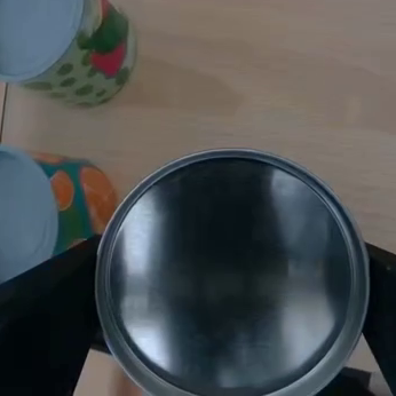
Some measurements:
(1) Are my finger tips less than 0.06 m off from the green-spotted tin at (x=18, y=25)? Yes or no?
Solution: no
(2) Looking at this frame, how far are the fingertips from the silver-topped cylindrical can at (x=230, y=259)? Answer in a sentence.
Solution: The silver-topped cylindrical can at (x=230, y=259) sits 21 mm from the gripper's fingertips.
